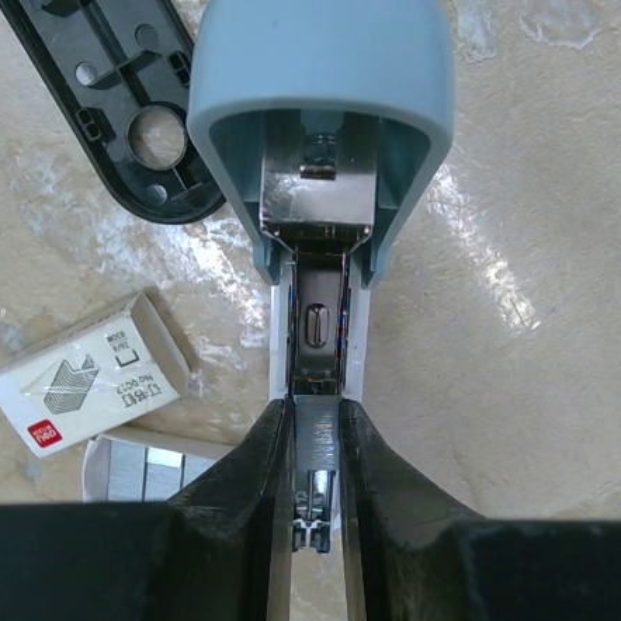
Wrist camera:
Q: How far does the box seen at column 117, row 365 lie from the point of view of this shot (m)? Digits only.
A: 0.164
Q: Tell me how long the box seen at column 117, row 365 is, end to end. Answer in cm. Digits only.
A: 5.6
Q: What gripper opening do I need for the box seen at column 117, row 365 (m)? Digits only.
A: 0.032
